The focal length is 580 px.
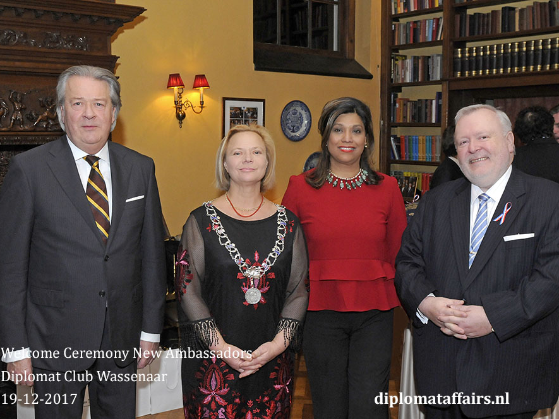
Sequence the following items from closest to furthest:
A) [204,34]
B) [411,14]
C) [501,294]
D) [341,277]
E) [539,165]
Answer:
[501,294] → [341,277] → [539,165] → [204,34] → [411,14]

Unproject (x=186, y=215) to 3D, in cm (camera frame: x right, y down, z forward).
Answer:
(-92, 6, 566)

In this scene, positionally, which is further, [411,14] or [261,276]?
[411,14]

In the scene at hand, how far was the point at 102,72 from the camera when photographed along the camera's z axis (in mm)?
2097

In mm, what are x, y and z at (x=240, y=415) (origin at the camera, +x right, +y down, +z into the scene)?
(-151, 807, 2262)

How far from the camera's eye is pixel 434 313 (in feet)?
6.74

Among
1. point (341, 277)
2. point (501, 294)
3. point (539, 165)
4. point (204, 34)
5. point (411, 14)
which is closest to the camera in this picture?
point (501, 294)

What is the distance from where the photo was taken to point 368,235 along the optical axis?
8.01 feet

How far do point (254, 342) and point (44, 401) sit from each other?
78 centimetres

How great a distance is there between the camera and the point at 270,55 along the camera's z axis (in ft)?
21.3

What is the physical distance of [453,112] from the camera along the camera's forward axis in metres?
6.71

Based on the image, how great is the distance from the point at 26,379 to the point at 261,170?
113 centimetres

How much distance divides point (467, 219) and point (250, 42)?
4.48 metres

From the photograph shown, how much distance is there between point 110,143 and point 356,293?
1.16 meters

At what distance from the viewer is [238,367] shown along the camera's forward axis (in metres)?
2.21

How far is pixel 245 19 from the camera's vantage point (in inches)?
237

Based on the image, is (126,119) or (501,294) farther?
(126,119)

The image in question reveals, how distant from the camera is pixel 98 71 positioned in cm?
209

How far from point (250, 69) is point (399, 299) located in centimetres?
419

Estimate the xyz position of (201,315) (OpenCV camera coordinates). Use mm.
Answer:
(-297, 404, 2192)

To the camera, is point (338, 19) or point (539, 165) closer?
point (539, 165)

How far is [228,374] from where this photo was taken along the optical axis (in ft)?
7.35

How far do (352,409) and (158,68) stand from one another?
3.91 m
